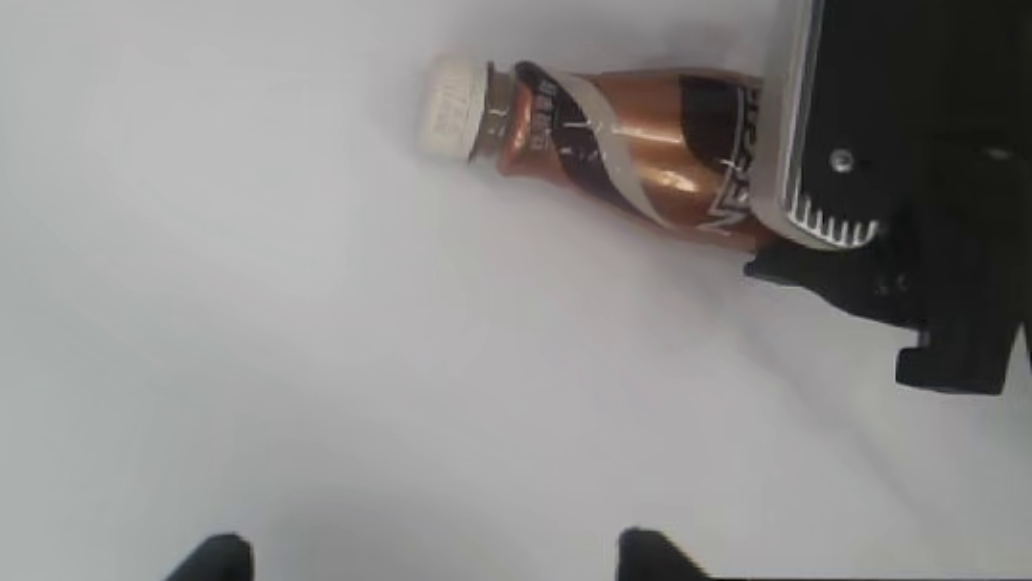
Query: Which side of the white cap @ 458,79, left or right as the camera sees it, would you poke so that it slides closer to the bottle @ 658,143?
Result: left
Query: To give the bottle @ 658,143 more sideways clearance from the white cap @ 458,79, which way should the bottle @ 658,143 be slid in the image, left or right?
Result: right
